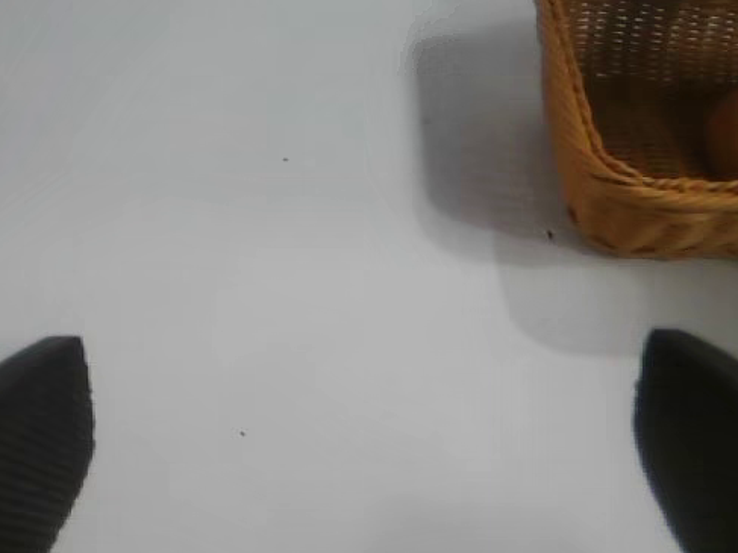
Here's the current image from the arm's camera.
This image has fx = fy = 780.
pixel 38,29 camera range (millimetres):
532
pixel 600,120 camera distance (millimetres):
507
pixel 641,12 distance from viewpoint (millimetres):
494
lens-to-pixel 647,173 distance (millimetres):
480
measured distance pixel 387,244 to pixel 641,12 (millimetres):
228
depth of pixel 322,64 (millimetres):
535
pixel 82,400 z distance from camera (millimetres):
122
